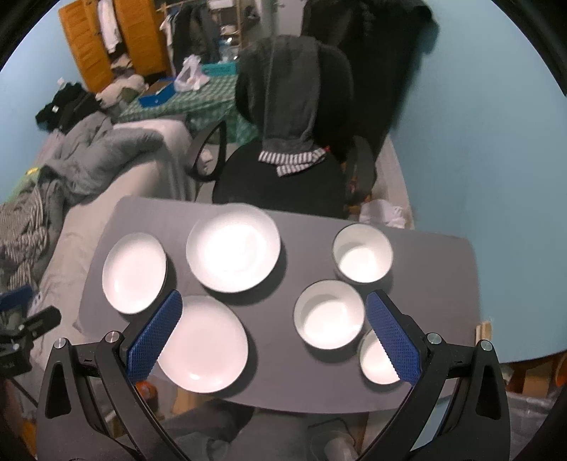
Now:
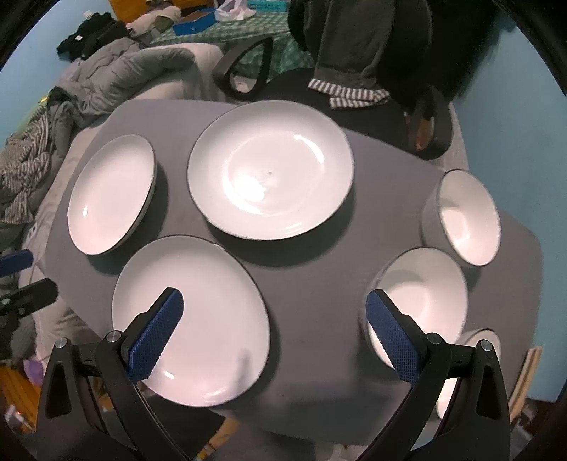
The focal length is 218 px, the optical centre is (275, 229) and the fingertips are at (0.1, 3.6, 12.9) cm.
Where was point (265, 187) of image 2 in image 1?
[233, 259]
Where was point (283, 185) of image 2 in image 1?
[243, 256]
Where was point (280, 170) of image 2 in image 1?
[240, 247]
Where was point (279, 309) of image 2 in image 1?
[253, 329]
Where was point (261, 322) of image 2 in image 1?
[241, 337]
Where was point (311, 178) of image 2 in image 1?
[258, 250]
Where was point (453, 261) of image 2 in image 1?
[348, 284]
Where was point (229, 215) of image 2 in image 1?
[215, 279]
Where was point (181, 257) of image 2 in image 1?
[191, 308]
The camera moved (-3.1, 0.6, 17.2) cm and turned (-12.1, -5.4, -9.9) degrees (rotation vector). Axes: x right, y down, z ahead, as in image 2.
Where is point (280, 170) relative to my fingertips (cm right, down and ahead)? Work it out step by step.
Match in image 1: (240, 247)
Lens distortion: too large to triangulate
Depth ≈ 23.3 cm
Right of the camera ≈ 0.5 cm
Down from the camera ≈ -6.6 cm
From the fingertips = (right, down, depth) − fingertips = (0.5, -6.6, 23.3) − (0.1, 3.6, 12.9) = (0.4, -10.2, 10.4) cm
Between the fingers? no
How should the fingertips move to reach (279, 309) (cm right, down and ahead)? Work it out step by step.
Match in image 1: (253, 329)
Lens distortion: too large to triangulate
Depth ≈ 21.6 cm
Right of the camera ≈ 0.4 cm
Down from the camera ≈ 8.3 cm
From the fingertips = (right, down, depth) − fingertips = (0.4, 8.3, 21.6) − (0.1, 3.6, 12.9) = (0.3, 4.7, 8.7) cm
Between the fingers? no
